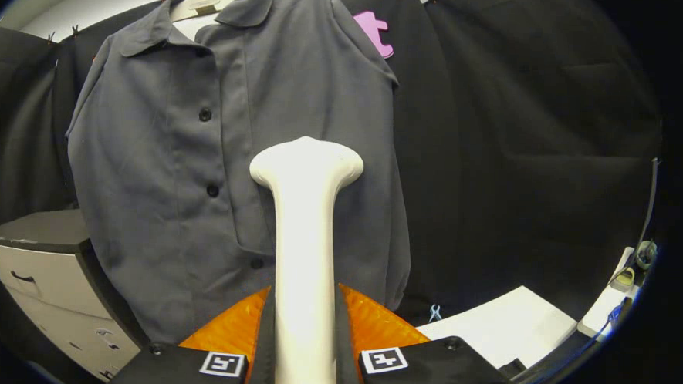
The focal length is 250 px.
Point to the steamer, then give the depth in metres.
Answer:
(305, 267), 0.127 metres

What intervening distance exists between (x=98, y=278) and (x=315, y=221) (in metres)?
0.377

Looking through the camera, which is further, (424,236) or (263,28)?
(424,236)

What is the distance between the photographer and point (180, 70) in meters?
0.231

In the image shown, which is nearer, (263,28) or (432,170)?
(263,28)

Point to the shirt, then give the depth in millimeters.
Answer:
(189, 152), 248 millimeters

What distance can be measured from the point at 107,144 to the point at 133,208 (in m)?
0.108

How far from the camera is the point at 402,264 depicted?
354 millimetres

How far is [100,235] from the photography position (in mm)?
210

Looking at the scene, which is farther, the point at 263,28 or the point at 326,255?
the point at 263,28

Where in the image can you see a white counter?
(513, 329)

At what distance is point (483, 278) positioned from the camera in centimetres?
99.0

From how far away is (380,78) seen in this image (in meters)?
0.266

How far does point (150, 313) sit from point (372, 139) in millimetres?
396

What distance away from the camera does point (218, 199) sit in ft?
0.864

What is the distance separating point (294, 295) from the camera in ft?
0.377

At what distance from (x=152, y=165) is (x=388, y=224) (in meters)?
0.298

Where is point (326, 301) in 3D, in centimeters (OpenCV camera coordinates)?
(-0.6, 6.4, 11.7)

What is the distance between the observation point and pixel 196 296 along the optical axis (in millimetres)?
263

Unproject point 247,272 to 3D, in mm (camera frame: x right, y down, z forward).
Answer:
(-111, 114, 277)
